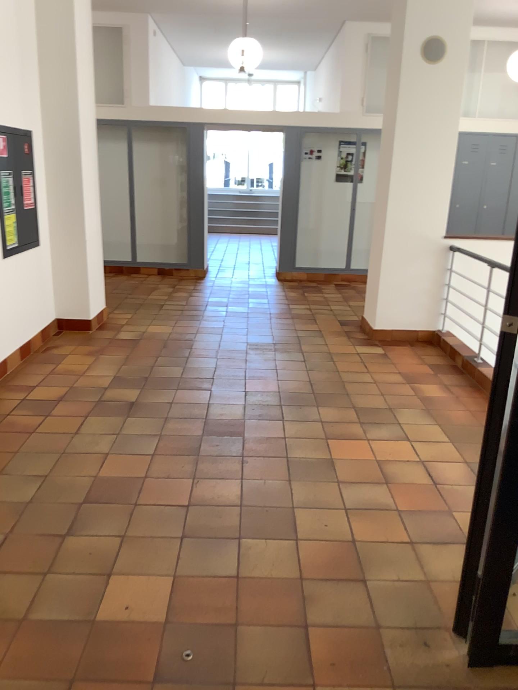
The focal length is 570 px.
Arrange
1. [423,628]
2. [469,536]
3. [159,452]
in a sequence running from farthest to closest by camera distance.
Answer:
1. [159,452]
2. [423,628]
3. [469,536]

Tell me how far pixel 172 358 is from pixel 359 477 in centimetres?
228

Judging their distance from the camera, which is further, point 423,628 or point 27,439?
point 27,439

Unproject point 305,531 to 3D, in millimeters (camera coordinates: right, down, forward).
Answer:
(214, 883, 2607)

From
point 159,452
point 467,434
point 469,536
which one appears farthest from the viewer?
point 467,434

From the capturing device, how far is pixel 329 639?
2.00 meters

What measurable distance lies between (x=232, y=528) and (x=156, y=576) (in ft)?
1.46

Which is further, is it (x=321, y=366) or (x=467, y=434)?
(x=321, y=366)

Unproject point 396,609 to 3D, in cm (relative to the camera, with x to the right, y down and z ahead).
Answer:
(52, 102, 214)

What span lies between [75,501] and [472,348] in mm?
3421

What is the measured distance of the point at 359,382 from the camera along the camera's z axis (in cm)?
445

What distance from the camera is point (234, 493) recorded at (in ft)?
9.50

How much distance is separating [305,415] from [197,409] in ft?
2.40

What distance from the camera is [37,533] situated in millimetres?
2533

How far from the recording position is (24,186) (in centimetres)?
457

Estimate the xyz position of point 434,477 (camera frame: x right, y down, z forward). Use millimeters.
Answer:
(954, 756, 3092)

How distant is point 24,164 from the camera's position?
4566 millimetres

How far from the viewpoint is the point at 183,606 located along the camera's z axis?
6.98ft

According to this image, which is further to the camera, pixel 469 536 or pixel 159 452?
pixel 159 452

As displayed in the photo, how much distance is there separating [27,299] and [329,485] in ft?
10.2

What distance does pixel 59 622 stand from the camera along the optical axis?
203 centimetres

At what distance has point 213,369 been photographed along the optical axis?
4664 millimetres

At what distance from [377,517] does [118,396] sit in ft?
6.90
